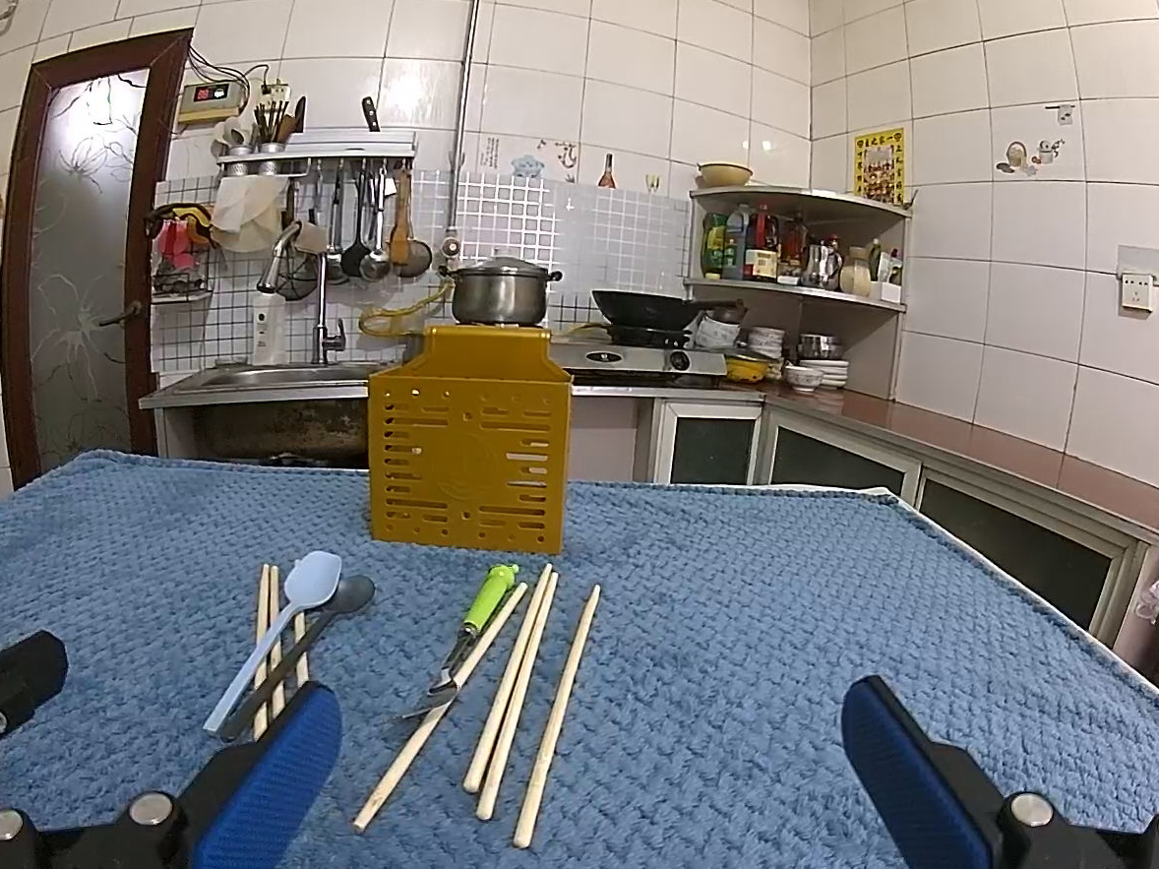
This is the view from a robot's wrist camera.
Q: Dragging the pale blue spoon at pixel <313, 578> to the right in the image: toward the centre or away from the centre?
A: Toward the centre
Q: Stitching this image onto the left end of a panorama, would the pale blue spoon at pixel <313, 578> sit nearer the stitch line than the far edge?
A: No
